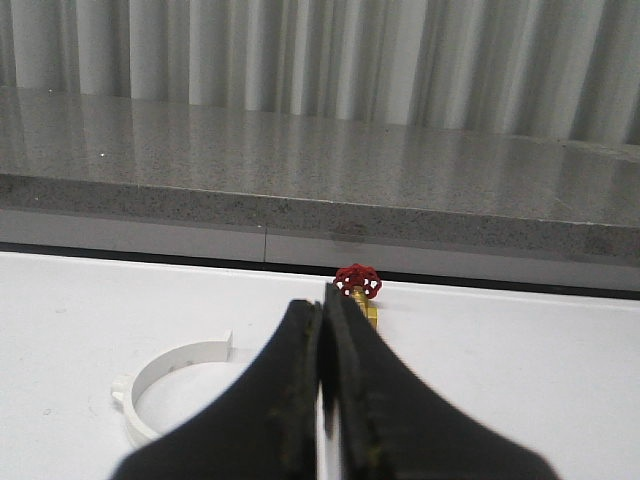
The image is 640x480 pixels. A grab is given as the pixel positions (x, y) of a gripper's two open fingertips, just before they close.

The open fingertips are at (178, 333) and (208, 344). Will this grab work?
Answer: No

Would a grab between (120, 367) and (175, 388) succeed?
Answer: Yes

